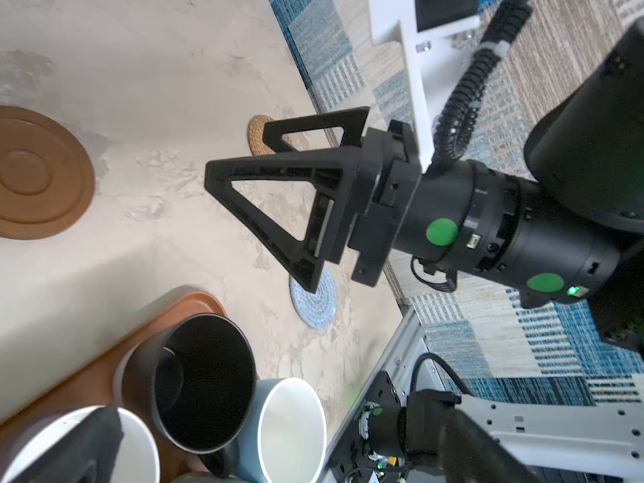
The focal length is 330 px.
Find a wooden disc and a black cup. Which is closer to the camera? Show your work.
Wooden disc: pixel (13, 168), depth ≈ 28.0 cm
Black cup: pixel (190, 368), depth ≈ 31.9 cm
Compare the depths: 28.0 < 31.9
Answer: wooden disc
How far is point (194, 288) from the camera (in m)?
0.374
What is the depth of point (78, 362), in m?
0.279
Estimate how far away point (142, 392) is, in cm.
22.3
